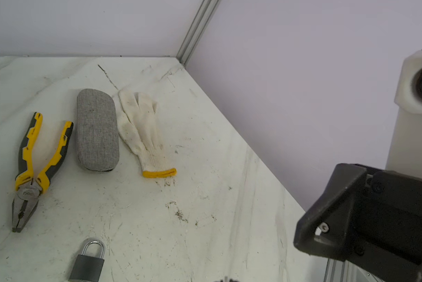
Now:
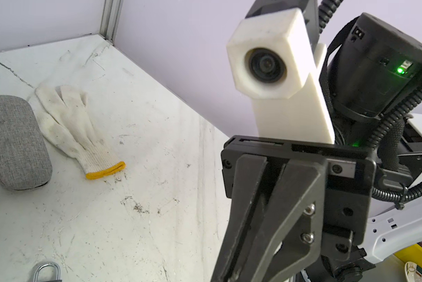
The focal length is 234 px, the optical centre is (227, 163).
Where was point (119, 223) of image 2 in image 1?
[160, 223]
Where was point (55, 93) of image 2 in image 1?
[133, 97]
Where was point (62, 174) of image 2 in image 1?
[124, 166]
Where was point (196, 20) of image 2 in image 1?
[263, 61]
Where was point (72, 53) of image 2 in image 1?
[152, 68]
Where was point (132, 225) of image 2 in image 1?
[171, 229]
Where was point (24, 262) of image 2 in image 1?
[78, 233]
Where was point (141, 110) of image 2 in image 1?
[198, 128]
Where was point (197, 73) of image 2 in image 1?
[253, 106]
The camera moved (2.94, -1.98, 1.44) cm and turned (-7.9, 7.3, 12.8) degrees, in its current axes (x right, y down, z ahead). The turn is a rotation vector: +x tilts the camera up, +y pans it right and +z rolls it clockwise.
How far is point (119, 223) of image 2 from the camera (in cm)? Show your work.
Same point in image 1: (160, 223)
Lens distortion: small
With the camera's turn undone = (160, 223) rotated by (7.9, -7.3, -12.8) degrees = (141, 208)
Disparity in x = 141 − 119 = 22 px
Pixels from centre = 141 − 227 = -86 px
Depth = (focal length × move right − pixels from centre × move ahead) / disparity = (234 × 2.94 − (-86) × 1.44) / 22 = (687.96 − (-123.84)) / 22 = 811.8 / 22 = 36.9 cm
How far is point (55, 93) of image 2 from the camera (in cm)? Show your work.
Same point in image 1: (133, 97)
Lens distortion: small, but non-square pixels can throw off triangulation
Estimated depth ≈ 43.9 cm
